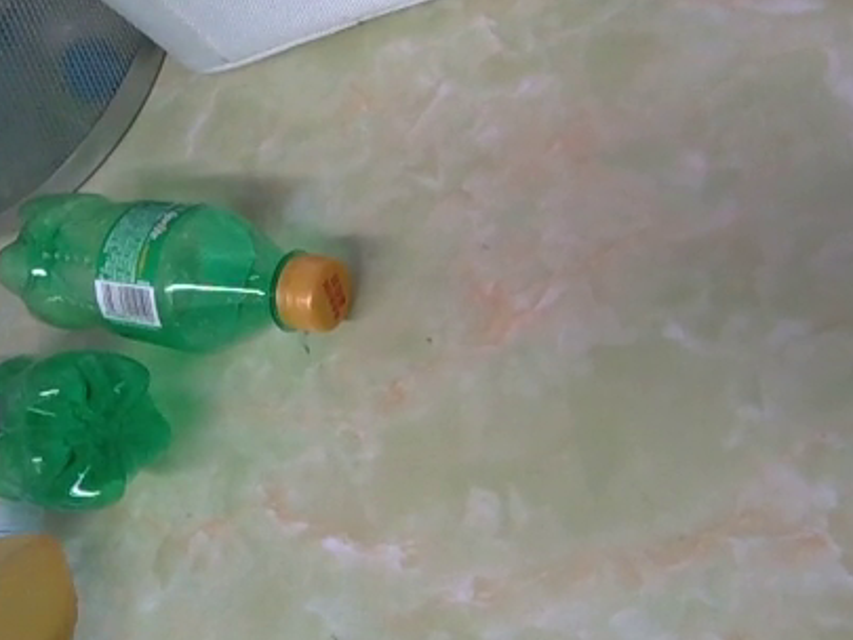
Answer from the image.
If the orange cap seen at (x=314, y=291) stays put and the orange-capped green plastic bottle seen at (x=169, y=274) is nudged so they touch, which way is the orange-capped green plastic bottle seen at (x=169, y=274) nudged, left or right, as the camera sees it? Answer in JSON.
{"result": "right"}
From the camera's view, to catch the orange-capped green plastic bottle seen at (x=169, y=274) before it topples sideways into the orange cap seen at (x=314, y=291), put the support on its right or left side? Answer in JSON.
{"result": "right"}
